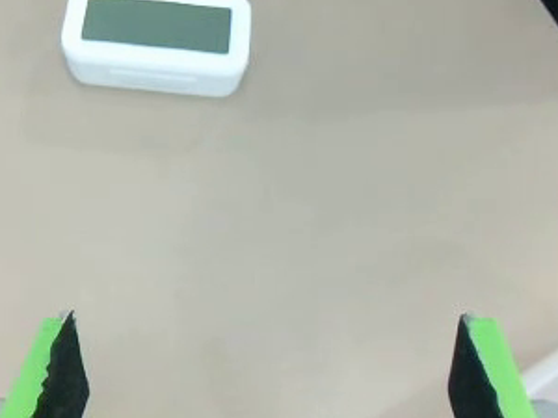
Operator: Determine whether pixel (369, 329) is located at a distance greater than 30 cm from the camera.
Robot: Yes
Operator: Which sits further from the lens, pixel (201, 62) or pixel (278, 19)?
Robot: Pixel (278, 19)
Operator: Compute the depth of pixel (430, 233) in camera coordinates.
Robot: 51.6 cm
Operator: How much distance separates the camera from pixel (296, 25)?
Robot: 54.0 cm
Operator: What is the Euclidean distance between pixel (201, 62) and pixel (369, 329)?
Robot: 22.8 cm
Operator: Camera-to-pixel (352, 214) range?
Robot: 50.8 cm
Operator: distance from pixel (296, 25) to pixel (430, 233)?
Robot: 20.0 cm
Operator: Give the 3D distance separating pixel (278, 19) and pixel (142, 266).
Robot: 22.9 cm
